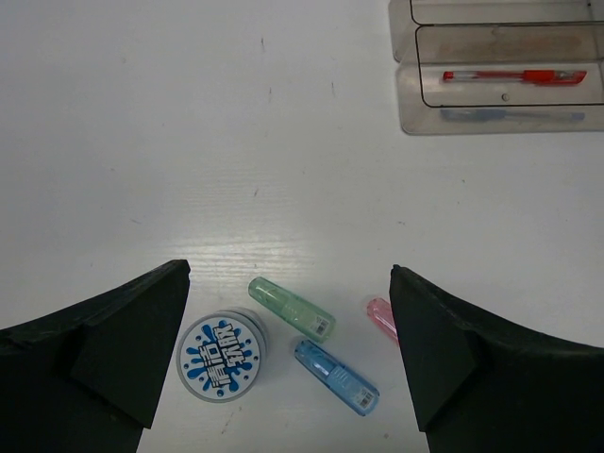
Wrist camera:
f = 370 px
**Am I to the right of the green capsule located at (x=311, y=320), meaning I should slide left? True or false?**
false

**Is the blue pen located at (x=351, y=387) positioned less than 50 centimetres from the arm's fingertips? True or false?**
true

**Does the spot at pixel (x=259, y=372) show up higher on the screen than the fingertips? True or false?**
False.

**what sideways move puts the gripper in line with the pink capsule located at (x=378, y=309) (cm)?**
For the pink capsule located at (x=378, y=309): 7.6 centimetres to the right.

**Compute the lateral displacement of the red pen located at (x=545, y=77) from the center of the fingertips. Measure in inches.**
It comes to 10.1 inches to the right.

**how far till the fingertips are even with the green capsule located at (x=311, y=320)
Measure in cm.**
That'd be 6.5 centimetres.

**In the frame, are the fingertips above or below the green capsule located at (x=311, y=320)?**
In the frame, the fingertips are above the green capsule located at (x=311, y=320).

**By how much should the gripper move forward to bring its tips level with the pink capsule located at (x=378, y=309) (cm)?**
The pink capsule located at (x=378, y=309) is 7.8 centimetres ahead.

